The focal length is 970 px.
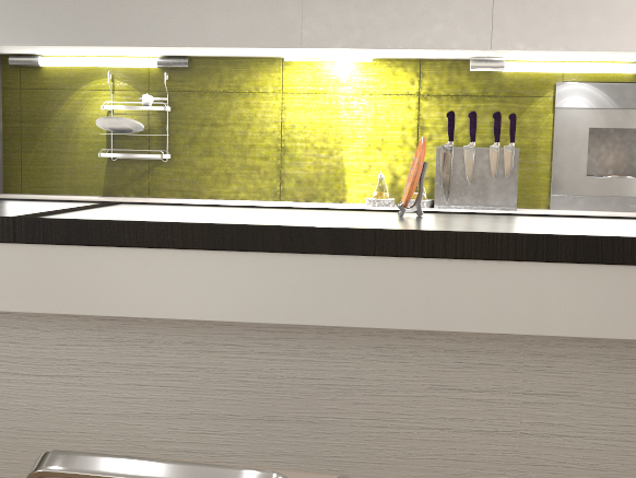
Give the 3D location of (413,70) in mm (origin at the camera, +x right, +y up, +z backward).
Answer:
(357, 628, -3640)

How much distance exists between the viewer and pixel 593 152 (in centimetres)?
358

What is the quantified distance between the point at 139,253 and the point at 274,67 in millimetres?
1891

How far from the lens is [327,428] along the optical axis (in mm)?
2143

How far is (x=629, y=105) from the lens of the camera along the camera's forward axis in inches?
140

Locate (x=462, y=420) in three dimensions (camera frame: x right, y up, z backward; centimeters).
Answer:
(32, -40, -210)

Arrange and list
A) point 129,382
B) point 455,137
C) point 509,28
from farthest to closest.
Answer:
1. point 455,137
2. point 509,28
3. point 129,382

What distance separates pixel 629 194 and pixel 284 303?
207 centimetres

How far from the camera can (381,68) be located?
3.65m

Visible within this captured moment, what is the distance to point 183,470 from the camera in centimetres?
130

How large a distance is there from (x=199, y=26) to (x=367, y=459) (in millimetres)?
1825

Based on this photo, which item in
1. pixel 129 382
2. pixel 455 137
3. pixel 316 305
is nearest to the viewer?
pixel 316 305

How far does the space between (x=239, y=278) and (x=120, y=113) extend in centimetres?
204

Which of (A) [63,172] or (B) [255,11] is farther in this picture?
(A) [63,172]

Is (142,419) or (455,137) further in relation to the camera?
(455,137)

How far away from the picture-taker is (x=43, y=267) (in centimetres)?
197

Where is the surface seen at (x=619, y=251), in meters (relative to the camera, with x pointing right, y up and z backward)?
(0.57, -0.02, -1.83)

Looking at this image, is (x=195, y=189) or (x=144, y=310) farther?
(x=195, y=189)

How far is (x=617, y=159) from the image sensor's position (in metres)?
3.57

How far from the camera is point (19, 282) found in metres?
1.98

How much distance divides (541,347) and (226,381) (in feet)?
2.28

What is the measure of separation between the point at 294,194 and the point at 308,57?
52cm

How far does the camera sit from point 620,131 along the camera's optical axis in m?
3.56
